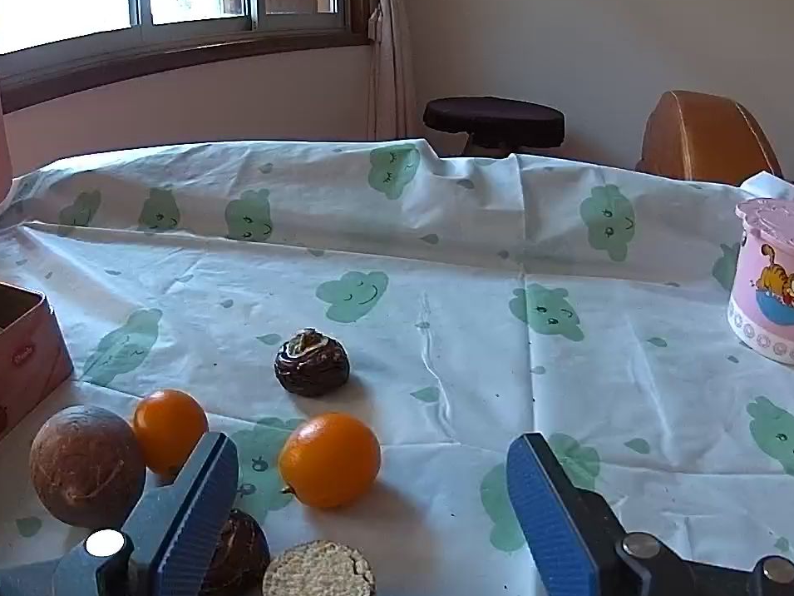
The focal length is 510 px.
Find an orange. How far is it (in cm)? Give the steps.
Location: (328, 457)
Opposite edges: (290, 488), (371, 432)
Size in the image = √((371 − 290)² + (488 − 432)²) = 98 px
Actual size ≈ 3.7 cm
Distance from the camera = focal length × actual size / size in the image = 510 × 3.7 / 98 = 19.3 cm
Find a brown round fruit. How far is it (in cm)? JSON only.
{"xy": [88, 472], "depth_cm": 15.5}
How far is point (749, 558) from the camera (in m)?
0.146
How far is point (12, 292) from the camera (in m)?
0.258
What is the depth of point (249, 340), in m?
0.289
